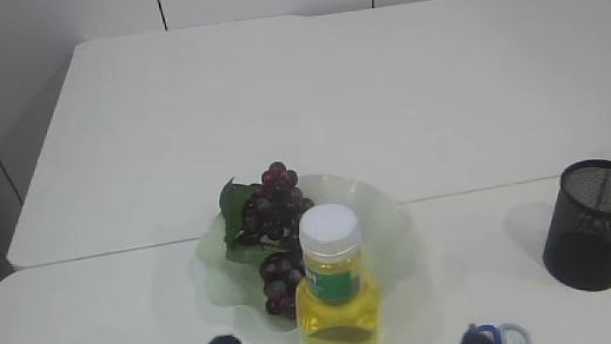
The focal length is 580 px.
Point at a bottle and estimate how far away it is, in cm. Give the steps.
Position in the image: (336, 296)
Edges: (297, 311), (378, 311)
Apparent size = 378 - 297 = 81 px
Real size ≈ 5.8 cm
Depth = focal length × real size / apparent size = 580 × 5.8 / 81 = 41.5 cm
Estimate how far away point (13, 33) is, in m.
1.04
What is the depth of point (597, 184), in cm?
57.9
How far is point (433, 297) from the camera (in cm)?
58.4
